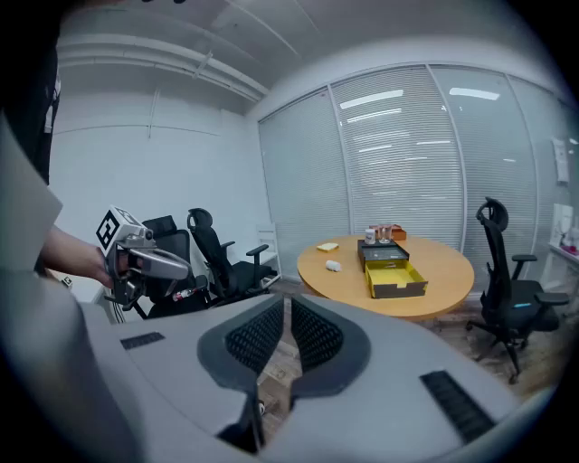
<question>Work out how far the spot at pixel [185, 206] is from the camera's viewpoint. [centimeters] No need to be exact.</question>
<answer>approximately 125 cm</answer>
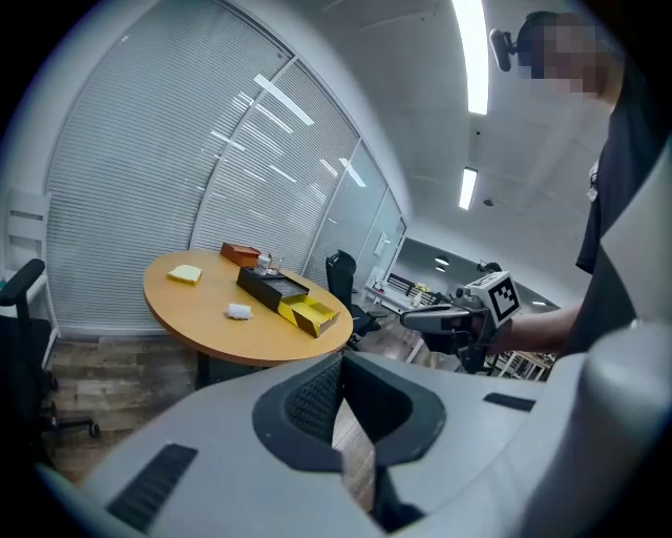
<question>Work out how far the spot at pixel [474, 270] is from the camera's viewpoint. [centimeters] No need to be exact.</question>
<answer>approximately 373 cm</answer>
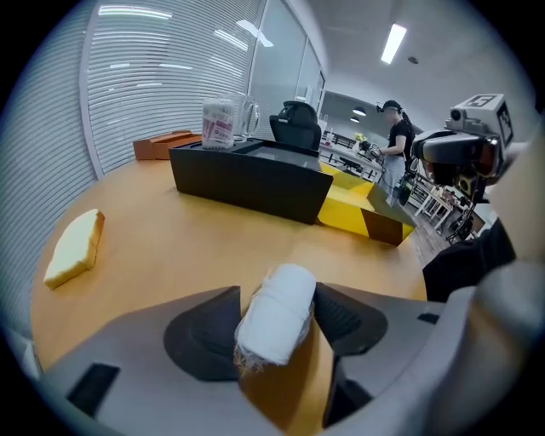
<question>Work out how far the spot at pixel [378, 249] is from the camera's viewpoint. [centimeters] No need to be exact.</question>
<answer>approximately 17 cm</answer>
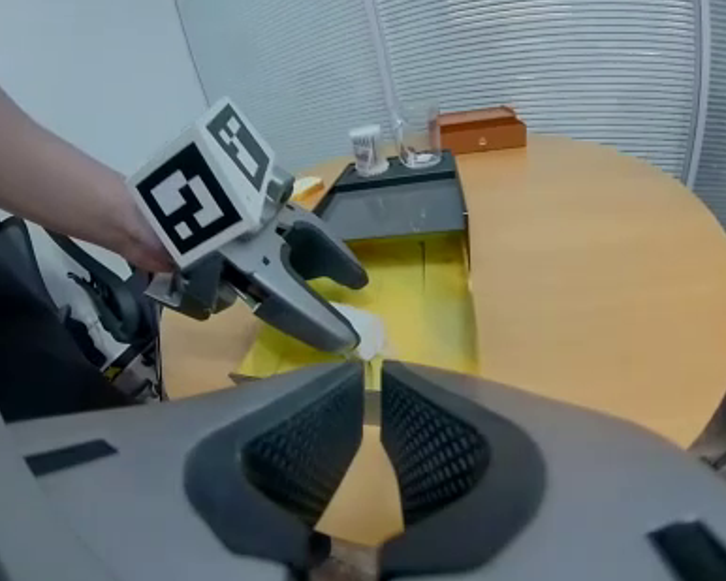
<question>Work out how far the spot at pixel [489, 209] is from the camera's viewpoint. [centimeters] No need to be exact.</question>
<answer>approximately 42 cm</answer>
